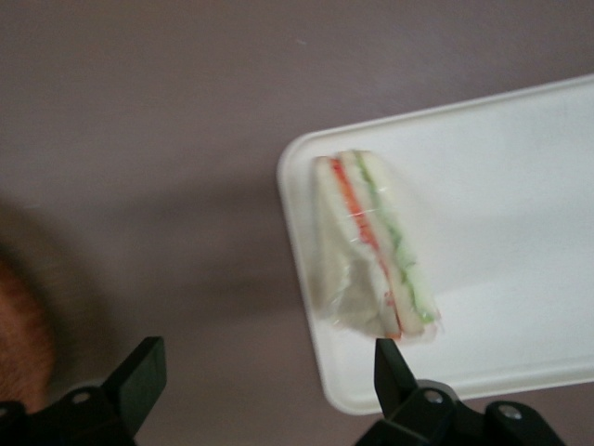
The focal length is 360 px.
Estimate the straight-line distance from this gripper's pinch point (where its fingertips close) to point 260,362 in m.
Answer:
0.200

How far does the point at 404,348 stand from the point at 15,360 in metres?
0.328

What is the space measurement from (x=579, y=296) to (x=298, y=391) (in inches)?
10.68

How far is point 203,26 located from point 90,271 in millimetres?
235

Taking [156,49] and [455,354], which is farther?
[455,354]

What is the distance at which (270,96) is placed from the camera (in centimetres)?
28.8

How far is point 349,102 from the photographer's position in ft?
0.942

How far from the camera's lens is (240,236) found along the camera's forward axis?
317 millimetres

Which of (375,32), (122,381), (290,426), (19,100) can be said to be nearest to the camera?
(122,381)

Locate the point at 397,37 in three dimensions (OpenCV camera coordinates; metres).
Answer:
(0.075, -0.146, 0.275)

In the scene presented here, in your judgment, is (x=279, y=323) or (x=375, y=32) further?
(x=279, y=323)

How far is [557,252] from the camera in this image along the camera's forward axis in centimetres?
30.9

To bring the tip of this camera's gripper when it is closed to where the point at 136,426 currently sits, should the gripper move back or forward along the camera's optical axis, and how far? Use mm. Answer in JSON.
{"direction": "back", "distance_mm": 39}

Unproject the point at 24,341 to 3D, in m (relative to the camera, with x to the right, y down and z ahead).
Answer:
(-0.222, 0.092, 0.289)

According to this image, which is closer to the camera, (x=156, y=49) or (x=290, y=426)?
(x=156, y=49)

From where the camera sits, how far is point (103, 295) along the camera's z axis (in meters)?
0.334

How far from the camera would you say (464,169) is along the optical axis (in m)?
0.296

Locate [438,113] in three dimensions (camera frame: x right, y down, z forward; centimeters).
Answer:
(11.1, -9.1, 28.6)

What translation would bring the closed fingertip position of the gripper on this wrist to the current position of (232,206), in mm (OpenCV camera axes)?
(-46, -71, 147)

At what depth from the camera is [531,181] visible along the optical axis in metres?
0.296

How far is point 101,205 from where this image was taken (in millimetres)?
314

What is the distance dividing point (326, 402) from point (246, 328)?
0.111m

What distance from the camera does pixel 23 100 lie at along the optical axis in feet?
0.971

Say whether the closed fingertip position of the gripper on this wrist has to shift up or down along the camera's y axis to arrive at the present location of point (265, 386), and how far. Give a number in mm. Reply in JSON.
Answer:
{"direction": "down", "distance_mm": 103}

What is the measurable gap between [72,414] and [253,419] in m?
0.302

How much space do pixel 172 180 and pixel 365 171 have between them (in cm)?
16.3

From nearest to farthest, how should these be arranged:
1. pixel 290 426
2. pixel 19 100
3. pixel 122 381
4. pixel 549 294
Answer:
pixel 122 381
pixel 19 100
pixel 549 294
pixel 290 426
